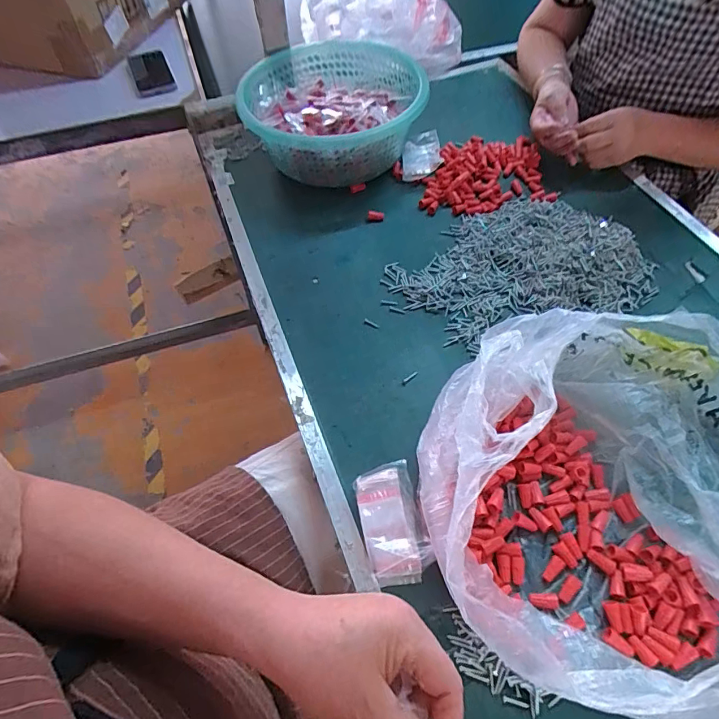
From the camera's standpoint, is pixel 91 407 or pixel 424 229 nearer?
pixel 424 229

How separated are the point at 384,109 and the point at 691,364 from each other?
542 mm

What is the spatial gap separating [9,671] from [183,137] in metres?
1.99

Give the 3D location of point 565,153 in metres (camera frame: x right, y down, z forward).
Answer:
(0.305, -0.305, 0.668)

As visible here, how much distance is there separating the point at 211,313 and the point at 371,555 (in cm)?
124.6

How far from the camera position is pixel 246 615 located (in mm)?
256

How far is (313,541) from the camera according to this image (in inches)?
17.93

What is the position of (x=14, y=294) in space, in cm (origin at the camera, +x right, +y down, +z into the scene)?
(-124.9, -23.6, 163.1)

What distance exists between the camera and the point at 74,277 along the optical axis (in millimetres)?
1651

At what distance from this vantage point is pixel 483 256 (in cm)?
59.8

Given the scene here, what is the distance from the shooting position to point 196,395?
140.7 cm

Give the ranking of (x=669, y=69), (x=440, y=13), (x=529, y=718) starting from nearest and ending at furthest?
1. (x=529, y=718)
2. (x=669, y=69)
3. (x=440, y=13)

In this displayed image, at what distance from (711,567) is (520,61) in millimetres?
876

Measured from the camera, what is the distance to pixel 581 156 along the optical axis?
0.66 metres

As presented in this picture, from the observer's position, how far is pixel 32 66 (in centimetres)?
85.5

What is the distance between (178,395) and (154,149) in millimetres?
1227

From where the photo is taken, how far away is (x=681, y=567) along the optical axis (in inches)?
15.18

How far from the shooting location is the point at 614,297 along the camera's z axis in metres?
0.56

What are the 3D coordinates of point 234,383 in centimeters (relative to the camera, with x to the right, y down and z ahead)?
(-39.6, 7.6, 143.1)

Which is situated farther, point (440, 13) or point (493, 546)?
point (440, 13)

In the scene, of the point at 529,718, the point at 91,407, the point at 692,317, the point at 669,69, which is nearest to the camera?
the point at 529,718

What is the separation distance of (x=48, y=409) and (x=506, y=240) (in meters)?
1.32

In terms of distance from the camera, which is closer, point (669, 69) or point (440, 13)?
point (669, 69)
